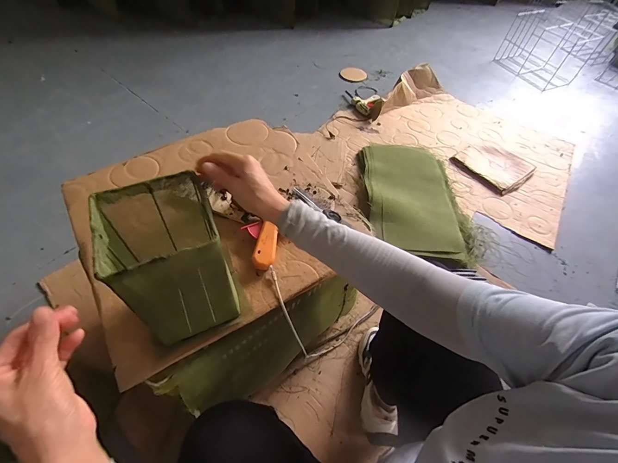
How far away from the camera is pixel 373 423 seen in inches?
28.80

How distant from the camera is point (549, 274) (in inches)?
42.92

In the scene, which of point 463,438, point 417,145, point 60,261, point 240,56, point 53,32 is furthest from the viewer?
point 53,32

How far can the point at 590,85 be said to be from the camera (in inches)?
78.16

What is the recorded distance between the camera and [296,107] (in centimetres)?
161.7

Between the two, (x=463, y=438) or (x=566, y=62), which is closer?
(x=463, y=438)

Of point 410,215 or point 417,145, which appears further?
point 417,145

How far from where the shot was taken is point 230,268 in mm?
603

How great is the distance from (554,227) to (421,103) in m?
0.90

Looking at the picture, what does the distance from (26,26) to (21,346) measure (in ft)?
8.70

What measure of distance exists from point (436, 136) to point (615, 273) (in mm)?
880

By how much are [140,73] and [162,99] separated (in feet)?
0.69

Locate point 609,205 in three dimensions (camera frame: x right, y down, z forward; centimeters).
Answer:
(130.0, -11.1, 132.7)

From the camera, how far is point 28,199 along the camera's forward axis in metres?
1.13

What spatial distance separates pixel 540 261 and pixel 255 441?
3.893 ft

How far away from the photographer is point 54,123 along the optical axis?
4.597ft

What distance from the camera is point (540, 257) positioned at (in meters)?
1.13

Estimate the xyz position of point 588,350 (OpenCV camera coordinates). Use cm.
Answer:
(21.0, 9.0, 23.1)

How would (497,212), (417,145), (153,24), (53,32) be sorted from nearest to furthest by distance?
(497,212) → (417,145) → (53,32) → (153,24)

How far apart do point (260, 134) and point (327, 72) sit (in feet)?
3.74

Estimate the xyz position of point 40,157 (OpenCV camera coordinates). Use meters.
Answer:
(-1.104, -0.304, 1.259)

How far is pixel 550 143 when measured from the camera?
155.8cm

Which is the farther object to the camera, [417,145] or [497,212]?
[417,145]
